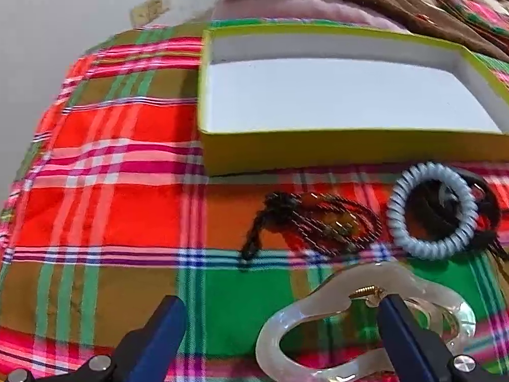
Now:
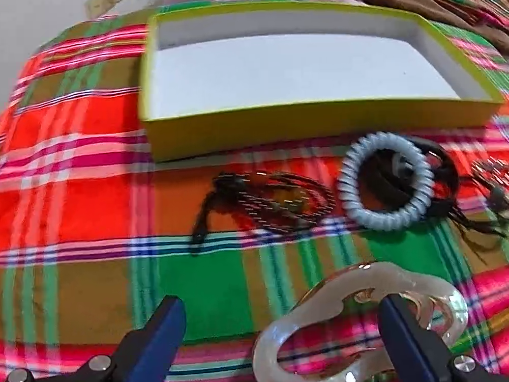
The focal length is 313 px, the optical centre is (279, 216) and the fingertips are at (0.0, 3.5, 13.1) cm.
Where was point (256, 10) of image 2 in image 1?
[307, 32]
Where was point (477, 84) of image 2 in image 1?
out of view
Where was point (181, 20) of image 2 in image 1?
[234, 36]
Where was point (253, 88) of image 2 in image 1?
[305, 110]
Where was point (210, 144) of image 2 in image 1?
[263, 162]
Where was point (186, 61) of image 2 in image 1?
[239, 77]
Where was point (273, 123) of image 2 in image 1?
[324, 146]
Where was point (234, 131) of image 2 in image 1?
[286, 151]
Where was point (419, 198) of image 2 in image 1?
[463, 230]
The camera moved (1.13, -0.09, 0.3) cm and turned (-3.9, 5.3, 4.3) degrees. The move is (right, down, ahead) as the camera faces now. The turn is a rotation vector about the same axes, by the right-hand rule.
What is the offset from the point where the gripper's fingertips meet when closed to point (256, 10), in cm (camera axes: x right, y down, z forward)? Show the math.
Match in image 1: (307, 32)
Lens distortion: too large to triangulate
Depth ≈ 23.9 cm
Right of the camera ≈ -2.1 cm
Down from the camera ≈ -18.6 cm
Offset = (right, down, depth) - fingertips = (-2.1, -18.6, 23.9) - (0.0, 3.5, 13.1) = (-2.1, -22.1, 10.8) cm
Would closing now pinch that exact spot? no
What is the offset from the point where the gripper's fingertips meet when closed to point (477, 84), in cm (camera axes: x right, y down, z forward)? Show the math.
Match in image 1: out of view, so can't triangulate
Depth ≈ 22.8 cm
Right of the camera ≈ 18.3 cm
Down from the camera ≈ -12.1 cm
Offset = (right, down, depth) - fingertips = (18.3, -12.1, 22.8) - (0.0, 3.5, 13.1) = (18.3, -15.6, 9.7) cm
Would closing now pinch that exact spot? no
